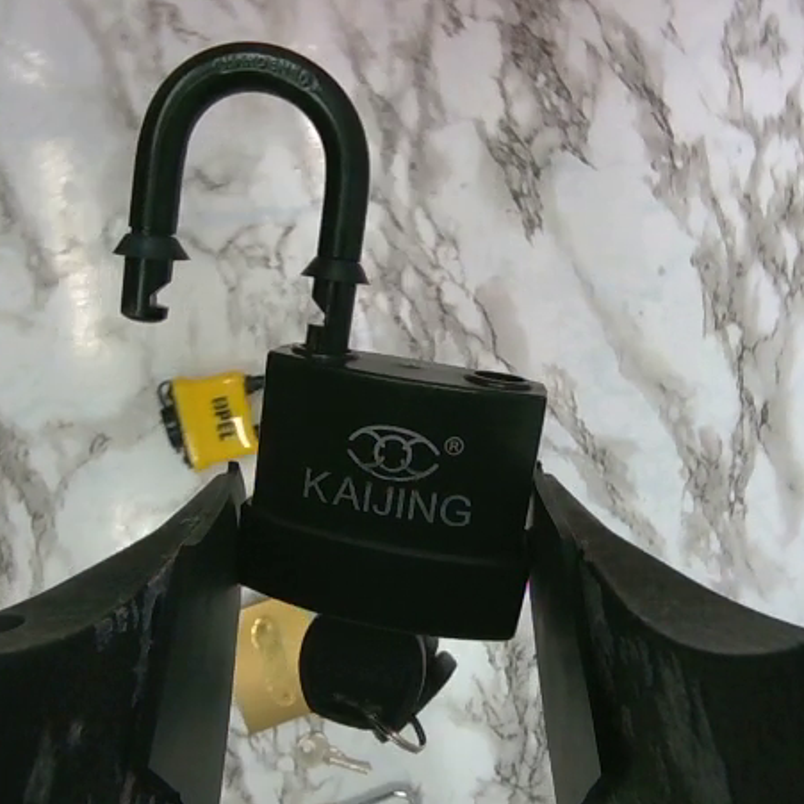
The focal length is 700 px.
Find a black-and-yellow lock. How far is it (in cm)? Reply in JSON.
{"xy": [207, 414], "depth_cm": 35.0}
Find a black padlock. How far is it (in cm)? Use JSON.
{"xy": [385, 512], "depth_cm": 12.5}
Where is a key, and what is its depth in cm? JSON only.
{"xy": [314, 749], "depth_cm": 39.0}
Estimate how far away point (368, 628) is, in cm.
14.0
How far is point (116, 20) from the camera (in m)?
0.367
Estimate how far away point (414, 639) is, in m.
0.141
